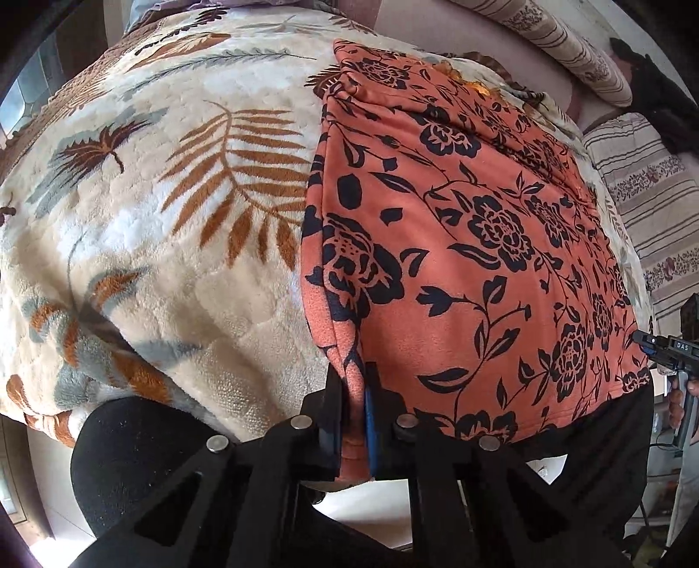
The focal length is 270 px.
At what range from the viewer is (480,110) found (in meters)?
0.267

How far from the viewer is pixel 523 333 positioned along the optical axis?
0.161 meters

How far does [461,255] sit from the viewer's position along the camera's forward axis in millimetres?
162

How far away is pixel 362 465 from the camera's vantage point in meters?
0.102

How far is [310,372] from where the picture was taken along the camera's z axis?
0.129 meters

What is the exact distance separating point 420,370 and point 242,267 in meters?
0.107

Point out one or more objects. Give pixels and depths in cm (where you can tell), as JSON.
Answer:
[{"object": "striped pillow", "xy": [568, 48]}, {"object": "blanket", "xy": [144, 210], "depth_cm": 11.9}, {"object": "garment", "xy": [472, 245], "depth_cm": 16.9}]

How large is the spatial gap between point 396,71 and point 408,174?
0.645ft

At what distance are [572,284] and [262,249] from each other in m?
0.271

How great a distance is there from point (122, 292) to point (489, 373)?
0.701 feet

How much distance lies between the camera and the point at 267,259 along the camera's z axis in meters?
0.133

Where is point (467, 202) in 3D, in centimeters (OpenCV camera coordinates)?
(9.5, -7.8, 18.9)

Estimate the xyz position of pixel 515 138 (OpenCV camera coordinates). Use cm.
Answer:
(23.3, -22.5, 26.8)

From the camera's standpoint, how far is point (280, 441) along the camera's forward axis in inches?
2.60

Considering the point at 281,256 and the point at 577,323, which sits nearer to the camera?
the point at 281,256

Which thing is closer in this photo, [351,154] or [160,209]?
[160,209]

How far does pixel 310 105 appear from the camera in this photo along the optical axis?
19.7 cm

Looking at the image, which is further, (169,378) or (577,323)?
(577,323)
